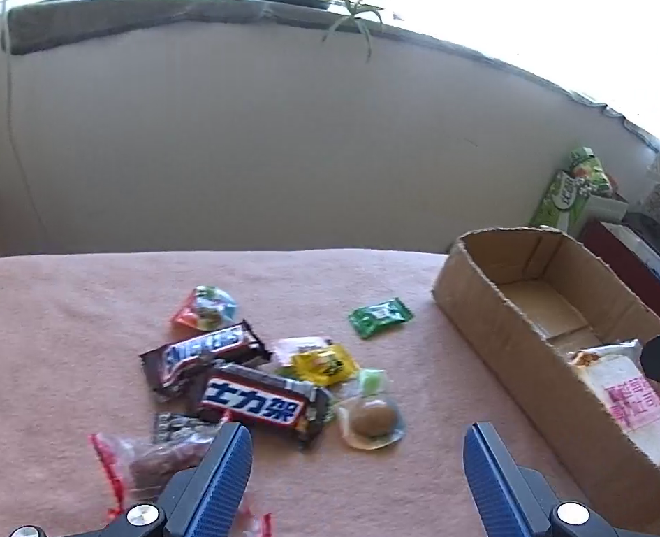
Say which is nearer to the lens: the spot at pixel 289,387 or the spot at pixel 471,358.
Answer:
The spot at pixel 289,387.
Say which is nearer to the lens: the spot at pixel 485,459 or the spot at pixel 310,73.
Answer:
The spot at pixel 485,459.
Say which is nearer to the lens: the spot at pixel 471,10 or the spot at pixel 243,264.
Answer:
The spot at pixel 243,264.
What's the depth to the spot at pixel 209,172?
Answer:
0.703 meters.
